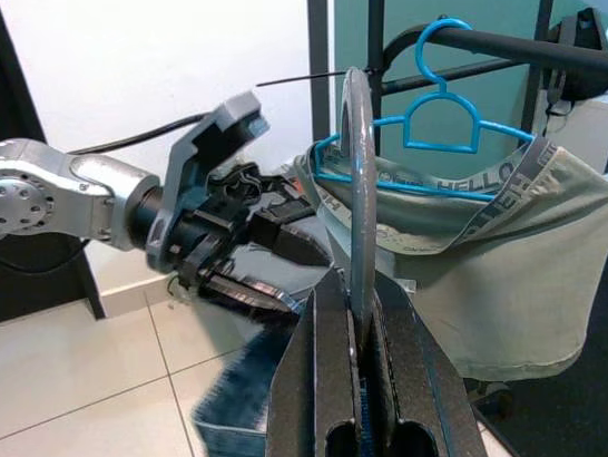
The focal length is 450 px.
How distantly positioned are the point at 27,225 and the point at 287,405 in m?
0.302

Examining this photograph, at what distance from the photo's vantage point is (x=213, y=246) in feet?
0.925

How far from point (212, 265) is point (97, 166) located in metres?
0.108

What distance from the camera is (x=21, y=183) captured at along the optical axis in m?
0.291

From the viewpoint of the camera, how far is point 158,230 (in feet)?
0.948

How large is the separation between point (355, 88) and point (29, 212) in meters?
0.286

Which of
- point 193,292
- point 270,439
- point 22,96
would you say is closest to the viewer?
point 270,439

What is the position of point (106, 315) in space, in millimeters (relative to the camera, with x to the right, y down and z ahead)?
(-545, 241, 1267)

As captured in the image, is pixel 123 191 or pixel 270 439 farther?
pixel 123 191

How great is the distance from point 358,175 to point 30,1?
44.68 inches

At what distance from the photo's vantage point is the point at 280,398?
0.069 m

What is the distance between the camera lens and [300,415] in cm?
6.6

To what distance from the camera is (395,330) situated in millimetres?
78

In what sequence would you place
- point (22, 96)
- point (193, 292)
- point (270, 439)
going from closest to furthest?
1. point (270, 439)
2. point (193, 292)
3. point (22, 96)

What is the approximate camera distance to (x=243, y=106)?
0.256 meters

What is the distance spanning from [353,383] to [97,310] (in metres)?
1.326

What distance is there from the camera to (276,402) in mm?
69

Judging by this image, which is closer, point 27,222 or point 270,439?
point 270,439

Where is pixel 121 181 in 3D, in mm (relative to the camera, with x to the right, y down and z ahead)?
(-120, -31, 302)

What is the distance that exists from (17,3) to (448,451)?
46.36 inches

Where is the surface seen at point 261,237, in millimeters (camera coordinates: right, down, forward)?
(-31, 7, 325)

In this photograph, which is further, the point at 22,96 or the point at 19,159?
the point at 22,96

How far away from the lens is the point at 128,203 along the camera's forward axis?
298 millimetres
